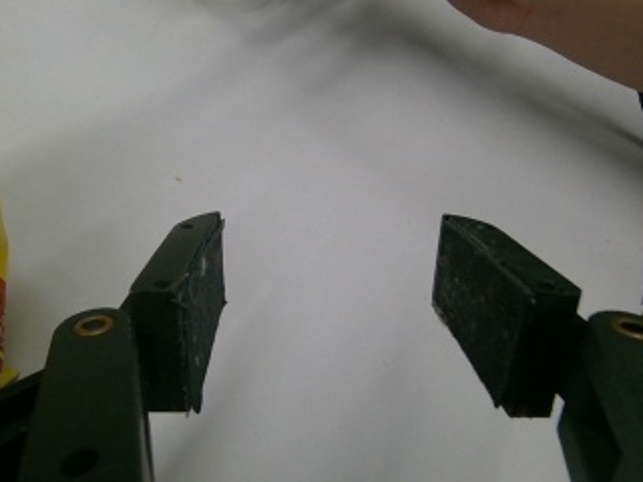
distance from camera to the surface at (591, 450)	0.07 m
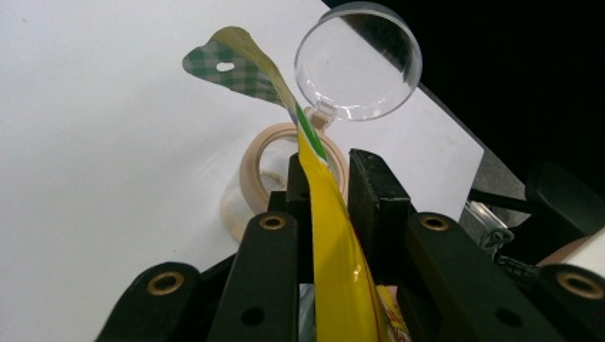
distance from camera to the surface at (380, 131)	0.39 m
